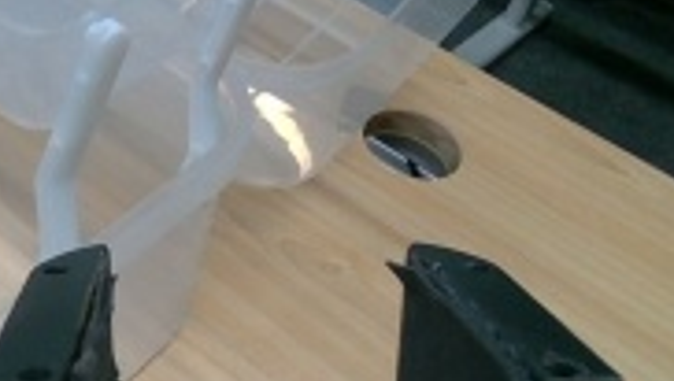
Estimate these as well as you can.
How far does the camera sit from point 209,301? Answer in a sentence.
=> The estimated depth of point 209,301 from the camera is 31.1 centimeters.
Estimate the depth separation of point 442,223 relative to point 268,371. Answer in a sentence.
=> Seen from the camera, point 442,223 lies further off than point 268,371 by about 8.2 centimeters.
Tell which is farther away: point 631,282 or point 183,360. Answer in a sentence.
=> Checking point 631,282 against point 183,360, the farther from the camera turns out to be point 631,282.
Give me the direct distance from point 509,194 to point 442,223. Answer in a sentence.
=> In the real scene, point 509,194 and point 442,223 are separated by 4.6 centimeters, point to point.
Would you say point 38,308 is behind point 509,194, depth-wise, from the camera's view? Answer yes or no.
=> no
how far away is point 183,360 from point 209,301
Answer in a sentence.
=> Point 209,301 and point 183,360 are 3.0 centimeters apart.
